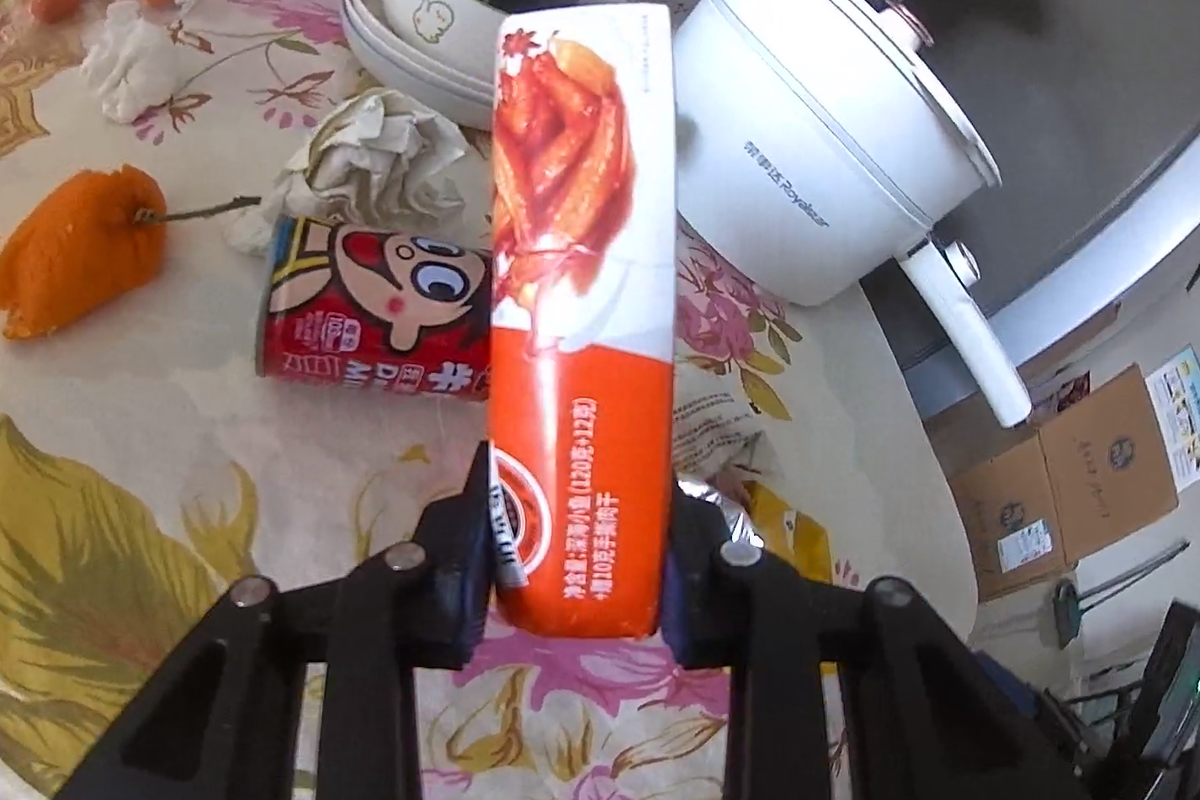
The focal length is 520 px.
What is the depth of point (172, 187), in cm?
15.8
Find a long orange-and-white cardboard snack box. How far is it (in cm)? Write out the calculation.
Pixel: (581, 321)
Endpoints: (492, 318), (674, 321)
Size in the image = sqrt((674 - 492)^2 + (321 - 318)^2) = 182 px
Physical size ≈ 3.2 cm
Depth = focal length * physical size / size in the image = 520 * 3.2 / 182 = 9.1 cm
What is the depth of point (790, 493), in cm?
24.5
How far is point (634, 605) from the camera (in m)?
0.087
